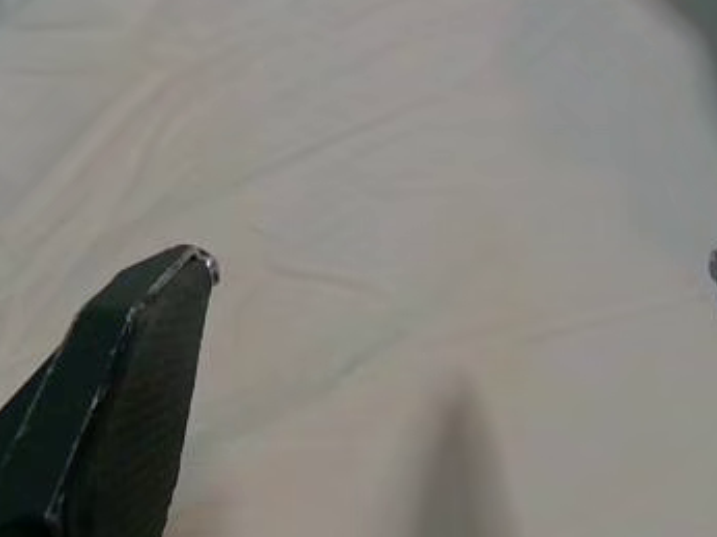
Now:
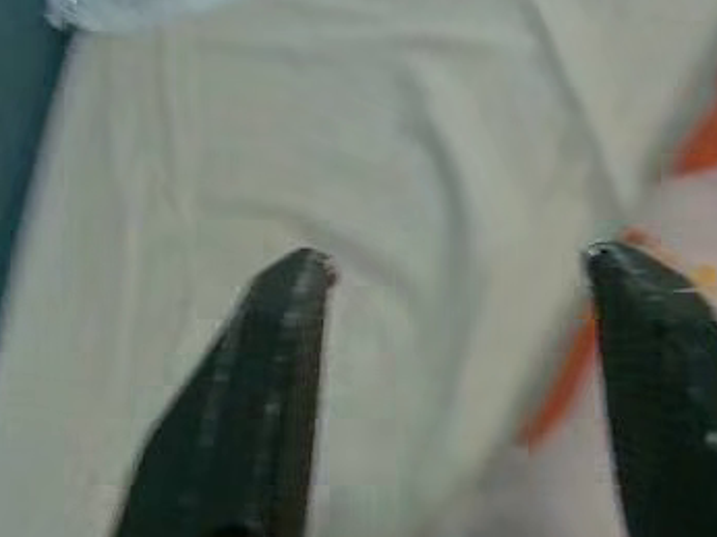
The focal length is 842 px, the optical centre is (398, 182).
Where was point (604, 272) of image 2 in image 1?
on the gripper
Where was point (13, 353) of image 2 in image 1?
out of view
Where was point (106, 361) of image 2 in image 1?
out of view
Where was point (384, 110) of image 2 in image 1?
out of view
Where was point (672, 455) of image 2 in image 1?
on the gripper
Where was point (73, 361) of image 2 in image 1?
out of view
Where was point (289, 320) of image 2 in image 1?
on the gripper
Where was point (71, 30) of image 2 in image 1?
out of view
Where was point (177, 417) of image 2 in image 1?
on the gripper
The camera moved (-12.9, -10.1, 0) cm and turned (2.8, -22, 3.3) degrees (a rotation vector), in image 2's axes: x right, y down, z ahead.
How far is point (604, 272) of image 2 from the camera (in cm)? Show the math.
Same point in image 1: it moves with the camera, so can't triangulate
Depth by eye ≈ 10.3 cm
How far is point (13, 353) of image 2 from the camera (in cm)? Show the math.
Same point in image 1: out of view, so can't triangulate
Depth by eye ≈ 54.8 cm
